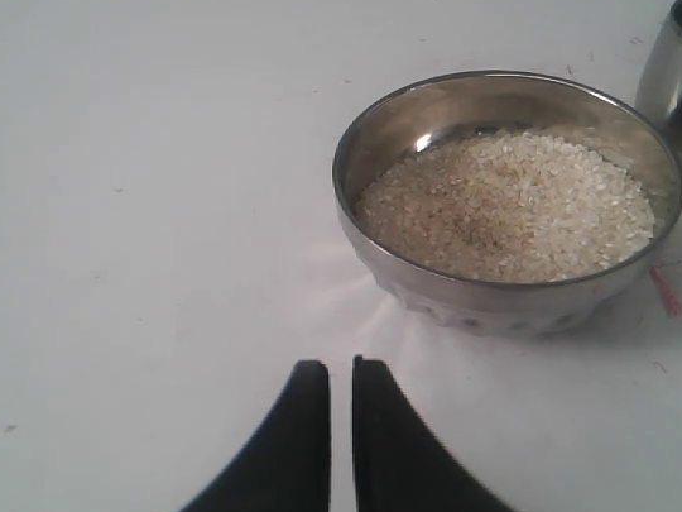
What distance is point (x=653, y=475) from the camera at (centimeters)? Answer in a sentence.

The z-distance from the camera to point (x=653, y=475) is 30.4 centimeters.

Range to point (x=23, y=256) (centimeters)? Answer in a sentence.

Point (x=23, y=256) has a depth from the camera of 41.5 centimeters.

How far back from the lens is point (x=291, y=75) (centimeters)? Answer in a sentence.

The distance from the camera to point (x=291, y=75) is 54.5 centimeters.

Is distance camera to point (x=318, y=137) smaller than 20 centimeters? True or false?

False

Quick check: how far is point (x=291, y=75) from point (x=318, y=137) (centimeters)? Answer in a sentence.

A straight line from point (x=291, y=75) to point (x=318, y=137) would be 9.3 centimeters long.

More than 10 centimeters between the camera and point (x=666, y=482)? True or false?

True

